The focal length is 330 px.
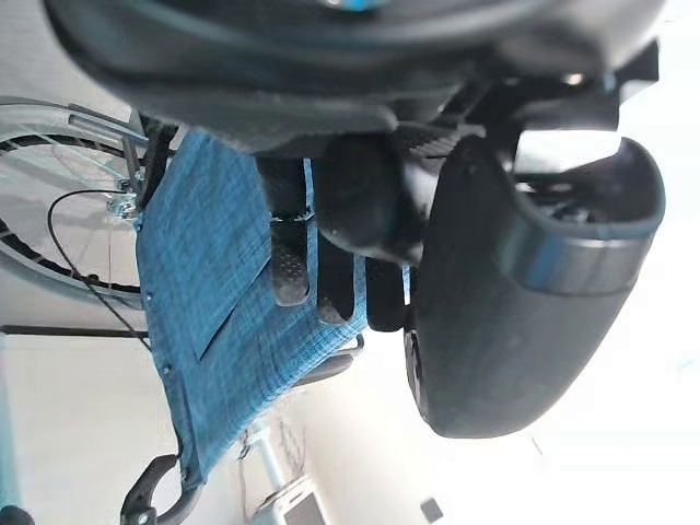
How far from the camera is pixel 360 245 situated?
0.272 feet

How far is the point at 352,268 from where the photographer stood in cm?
13.7

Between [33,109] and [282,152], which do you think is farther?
[33,109]

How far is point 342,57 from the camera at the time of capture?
41 millimetres

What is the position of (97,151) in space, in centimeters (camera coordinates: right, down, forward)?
(-50.7, -22.5, 61.4)

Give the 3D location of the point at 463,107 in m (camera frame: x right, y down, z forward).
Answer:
(0.014, -0.025, 0.051)

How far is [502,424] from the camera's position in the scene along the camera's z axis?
0.074m

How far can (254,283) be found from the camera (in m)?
0.281

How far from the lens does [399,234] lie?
81 mm

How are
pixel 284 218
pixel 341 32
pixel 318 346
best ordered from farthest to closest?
pixel 318 346 → pixel 284 218 → pixel 341 32

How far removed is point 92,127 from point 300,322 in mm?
612

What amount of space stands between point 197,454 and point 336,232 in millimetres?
374

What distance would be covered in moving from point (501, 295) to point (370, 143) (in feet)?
0.134

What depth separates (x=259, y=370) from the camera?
26.8cm

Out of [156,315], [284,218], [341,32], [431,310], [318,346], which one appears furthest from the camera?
[156,315]

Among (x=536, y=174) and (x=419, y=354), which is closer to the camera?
(x=536, y=174)

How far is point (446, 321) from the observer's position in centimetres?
6.5

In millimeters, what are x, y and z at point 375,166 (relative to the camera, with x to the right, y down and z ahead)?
(2, -23, 72)

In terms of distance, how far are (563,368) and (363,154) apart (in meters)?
0.058

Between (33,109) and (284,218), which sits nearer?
(284,218)

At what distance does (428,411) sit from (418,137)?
0.063 metres

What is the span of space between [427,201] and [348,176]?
20 millimetres

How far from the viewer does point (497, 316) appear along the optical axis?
0.055m
